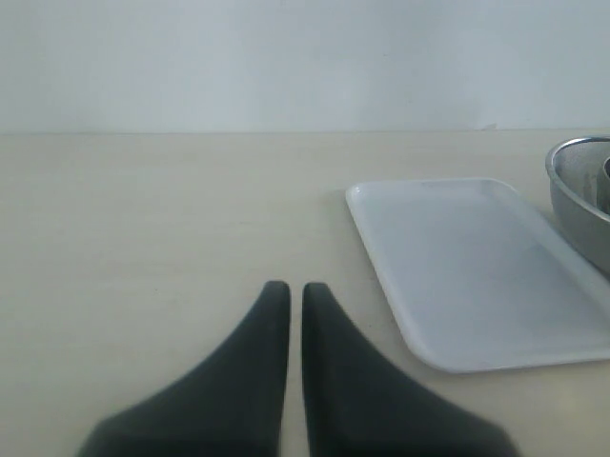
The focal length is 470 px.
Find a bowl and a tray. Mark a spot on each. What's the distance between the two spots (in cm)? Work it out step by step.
Bowl: pixel (575, 162), depth ≈ 48.1 cm
Tray: pixel (488, 290), depth ≈ 39.6 cm
Gap in the image plane ≈ 16.7 cm
Depth gap = 48.1 - 39.6 = 8.5 cm
Straight-line distance = √(gap in the image plane² + depth gap²) = √(16.7² + 8.5²) = 18.7 cm
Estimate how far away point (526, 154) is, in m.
0.64
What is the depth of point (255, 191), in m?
0.53
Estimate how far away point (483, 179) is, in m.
0.55
